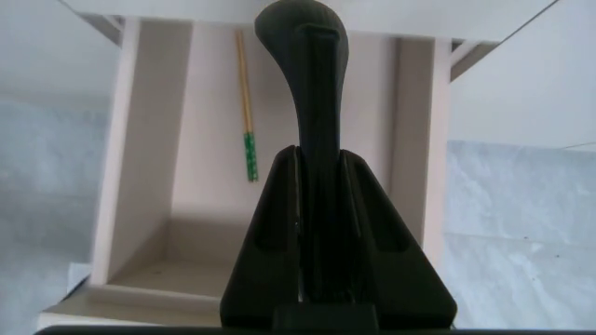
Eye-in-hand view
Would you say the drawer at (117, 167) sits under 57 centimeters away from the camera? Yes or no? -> Yes.
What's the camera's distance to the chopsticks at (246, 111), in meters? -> 0.475 meters.
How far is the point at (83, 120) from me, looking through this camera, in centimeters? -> 84.1 centimeters.
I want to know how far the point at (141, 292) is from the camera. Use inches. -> 12.4 inches.
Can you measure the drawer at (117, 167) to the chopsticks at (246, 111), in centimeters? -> 20.9 centimeters.
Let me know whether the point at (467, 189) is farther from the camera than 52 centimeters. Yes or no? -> Yes.
